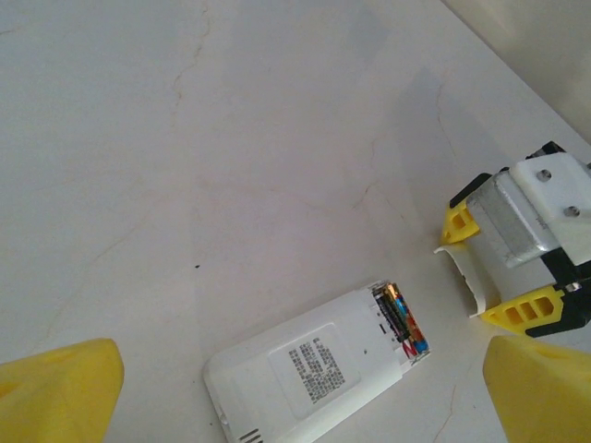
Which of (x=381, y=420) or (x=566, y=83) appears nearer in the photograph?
(x=381, y=420)

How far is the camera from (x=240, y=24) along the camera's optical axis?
339mm

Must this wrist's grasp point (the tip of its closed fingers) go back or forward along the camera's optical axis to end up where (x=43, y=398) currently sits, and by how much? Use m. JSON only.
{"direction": "back", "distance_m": 0.026}

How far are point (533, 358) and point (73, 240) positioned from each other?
0.191 m

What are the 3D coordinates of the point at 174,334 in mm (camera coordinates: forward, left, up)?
(173, 59, -55)

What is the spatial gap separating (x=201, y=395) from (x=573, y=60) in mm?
706

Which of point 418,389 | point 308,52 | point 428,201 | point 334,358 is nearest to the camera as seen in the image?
point 334,358

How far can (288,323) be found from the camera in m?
0.183

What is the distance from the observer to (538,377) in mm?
74

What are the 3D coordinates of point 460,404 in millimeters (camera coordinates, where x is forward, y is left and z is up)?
(214, -98, -109)

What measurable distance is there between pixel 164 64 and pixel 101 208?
0.136 metres

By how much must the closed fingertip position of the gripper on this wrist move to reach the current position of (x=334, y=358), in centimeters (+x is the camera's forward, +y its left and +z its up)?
(8.6, -1.8, -3.3)

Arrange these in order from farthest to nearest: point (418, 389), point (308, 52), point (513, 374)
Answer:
1. point (308, 52)
2. point (418, 389)
3. point (513, 374)

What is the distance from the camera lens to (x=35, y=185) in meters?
0.186

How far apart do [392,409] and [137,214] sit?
0.175 m

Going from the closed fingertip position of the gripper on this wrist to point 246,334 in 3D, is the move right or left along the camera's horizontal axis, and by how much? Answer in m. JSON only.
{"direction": "left", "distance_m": 0.027}

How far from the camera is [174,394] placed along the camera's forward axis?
16.0cm

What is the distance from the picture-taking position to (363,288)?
0.216m

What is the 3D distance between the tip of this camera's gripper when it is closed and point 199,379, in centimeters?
9.5

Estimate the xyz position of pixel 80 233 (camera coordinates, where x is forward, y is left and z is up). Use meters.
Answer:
(0.181, 0.108, -0.006)

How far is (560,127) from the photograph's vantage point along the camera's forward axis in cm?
52.2

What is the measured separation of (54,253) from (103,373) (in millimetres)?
111

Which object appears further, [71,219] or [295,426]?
[71,219]

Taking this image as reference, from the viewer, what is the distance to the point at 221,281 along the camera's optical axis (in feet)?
0.646

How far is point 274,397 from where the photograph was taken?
0.523 feet

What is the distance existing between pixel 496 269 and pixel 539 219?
5.01 inches

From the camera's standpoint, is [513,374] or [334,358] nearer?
[513,374]
